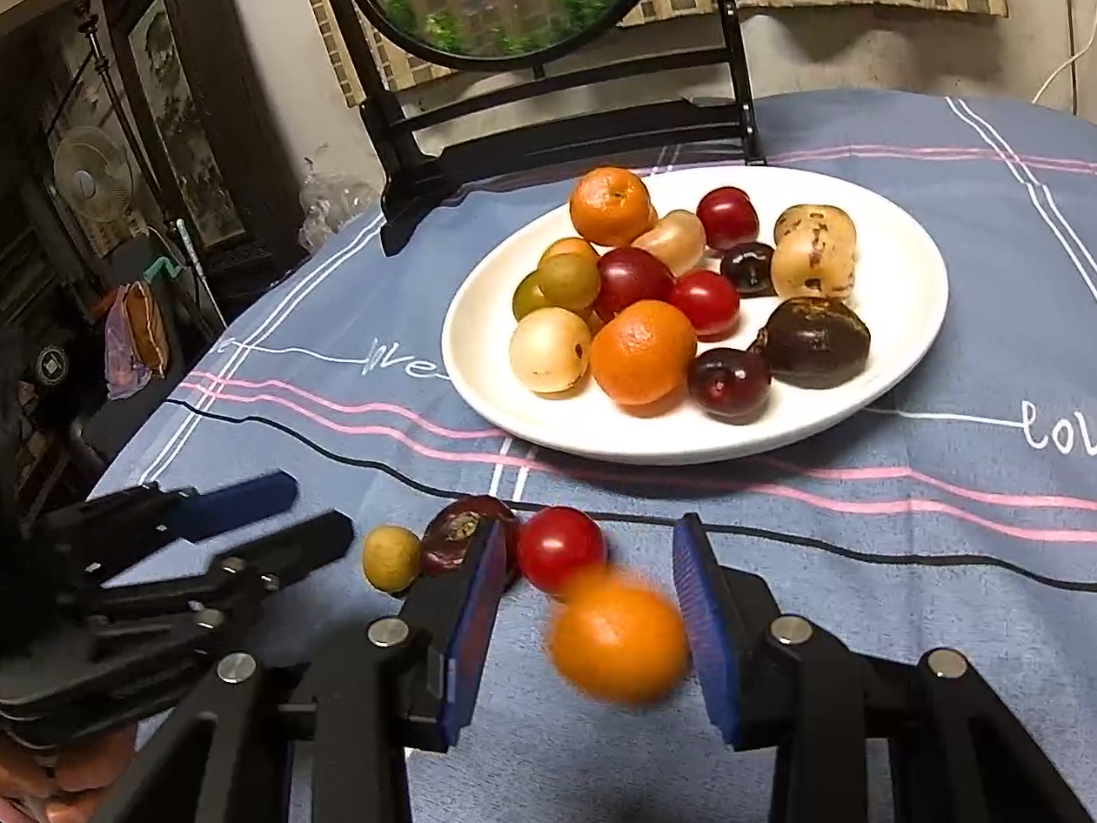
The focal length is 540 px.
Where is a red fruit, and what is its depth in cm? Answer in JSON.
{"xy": [561, 548], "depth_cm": 17.0}
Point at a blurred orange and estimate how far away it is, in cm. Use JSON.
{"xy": [618, 639], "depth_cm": 13.1}
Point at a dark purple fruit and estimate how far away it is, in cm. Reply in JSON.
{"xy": [455, 526], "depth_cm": 19.2}
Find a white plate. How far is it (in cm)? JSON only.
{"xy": [903, 366], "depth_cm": 16.5}
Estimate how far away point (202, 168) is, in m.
1.203
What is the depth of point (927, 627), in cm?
12.8
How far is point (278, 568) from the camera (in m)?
0.138
